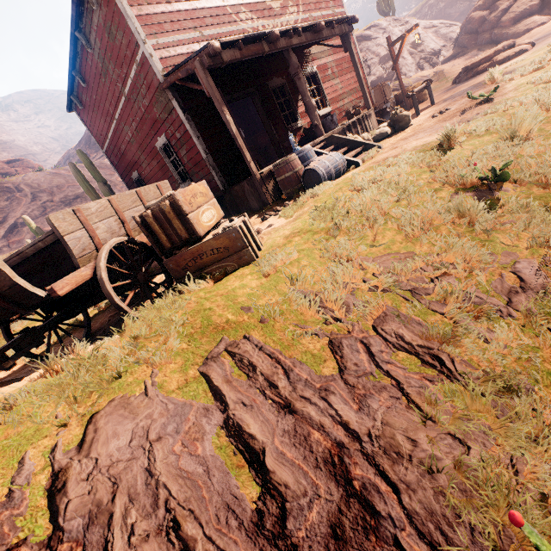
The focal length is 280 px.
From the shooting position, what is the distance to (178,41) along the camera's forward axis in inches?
300

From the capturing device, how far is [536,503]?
1292mm

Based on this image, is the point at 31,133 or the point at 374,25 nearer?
the point at 374,25

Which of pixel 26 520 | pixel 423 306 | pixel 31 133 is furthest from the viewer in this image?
pixel 31 133

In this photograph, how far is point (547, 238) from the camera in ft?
8.21

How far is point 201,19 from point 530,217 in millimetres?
9866

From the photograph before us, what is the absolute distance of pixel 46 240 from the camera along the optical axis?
120 inches

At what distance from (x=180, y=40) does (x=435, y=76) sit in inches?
790

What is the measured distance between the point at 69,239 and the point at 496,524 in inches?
158

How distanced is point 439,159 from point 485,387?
3.84 meters

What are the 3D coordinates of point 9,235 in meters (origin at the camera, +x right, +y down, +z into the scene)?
(-26.45, -3.97, 27.34)

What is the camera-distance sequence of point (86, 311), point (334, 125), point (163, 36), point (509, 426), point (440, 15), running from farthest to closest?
point (440, 15)
point (334, 125)
point (163, 36)
point (86, 311)
point (509, 426)

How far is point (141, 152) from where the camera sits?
1071 centimetres

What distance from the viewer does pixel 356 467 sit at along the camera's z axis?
1.54m

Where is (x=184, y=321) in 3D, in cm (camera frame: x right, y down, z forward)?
(-75, 38, 228)

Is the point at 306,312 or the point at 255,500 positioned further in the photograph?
the point at 306,312

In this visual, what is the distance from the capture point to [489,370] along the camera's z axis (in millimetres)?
1879

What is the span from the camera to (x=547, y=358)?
1.91 metres

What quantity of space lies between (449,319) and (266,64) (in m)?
10.7

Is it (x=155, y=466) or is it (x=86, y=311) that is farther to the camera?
(x=86, y=311)

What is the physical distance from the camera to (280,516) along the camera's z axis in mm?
1347

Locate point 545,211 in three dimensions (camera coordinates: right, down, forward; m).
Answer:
(2.65, -0.63, 2.70)

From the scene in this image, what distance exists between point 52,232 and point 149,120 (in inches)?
305
